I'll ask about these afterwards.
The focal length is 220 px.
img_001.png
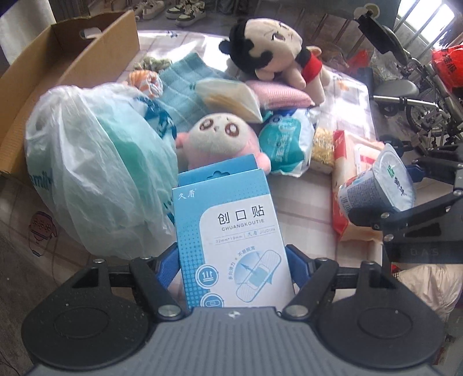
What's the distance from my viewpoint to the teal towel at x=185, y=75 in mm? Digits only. 344
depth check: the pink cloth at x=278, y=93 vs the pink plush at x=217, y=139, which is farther pink cloth
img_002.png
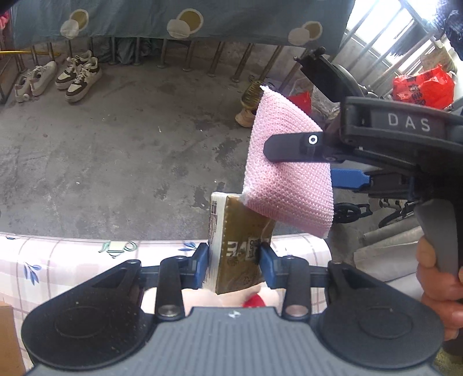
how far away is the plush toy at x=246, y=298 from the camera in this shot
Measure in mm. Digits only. 236
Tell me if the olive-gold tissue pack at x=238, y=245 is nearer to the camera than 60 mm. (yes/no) No.
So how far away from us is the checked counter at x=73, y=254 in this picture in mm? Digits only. 249
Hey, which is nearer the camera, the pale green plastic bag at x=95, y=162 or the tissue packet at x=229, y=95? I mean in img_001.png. pale green plastic bag
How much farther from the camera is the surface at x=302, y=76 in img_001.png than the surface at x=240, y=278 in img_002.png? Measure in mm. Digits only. 213
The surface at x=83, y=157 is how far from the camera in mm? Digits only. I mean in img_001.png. 144
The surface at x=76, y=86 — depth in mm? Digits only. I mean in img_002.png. 740
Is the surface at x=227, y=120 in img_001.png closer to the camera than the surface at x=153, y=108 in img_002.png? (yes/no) Yes.
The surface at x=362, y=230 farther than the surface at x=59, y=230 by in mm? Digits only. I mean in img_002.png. 460
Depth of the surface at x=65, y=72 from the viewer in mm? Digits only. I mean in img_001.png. 209
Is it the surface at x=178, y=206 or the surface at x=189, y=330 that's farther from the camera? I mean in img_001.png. surface at x=178, y=206
